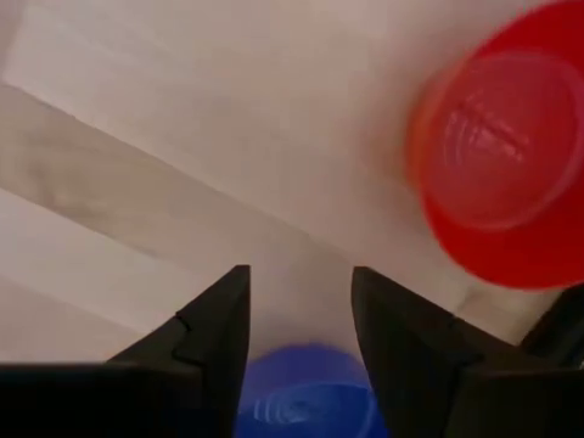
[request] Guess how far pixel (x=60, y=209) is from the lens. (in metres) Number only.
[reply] 0.184
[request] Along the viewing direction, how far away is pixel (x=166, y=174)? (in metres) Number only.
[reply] 0.185
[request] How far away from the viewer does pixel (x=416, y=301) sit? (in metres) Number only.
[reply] 0.084
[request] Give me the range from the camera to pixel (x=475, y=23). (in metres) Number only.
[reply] 0.181
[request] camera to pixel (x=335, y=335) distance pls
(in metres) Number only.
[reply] 0.225
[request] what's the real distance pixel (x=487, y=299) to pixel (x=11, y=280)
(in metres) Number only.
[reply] 0.256
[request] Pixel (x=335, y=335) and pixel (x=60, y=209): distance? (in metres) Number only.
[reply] 0.158
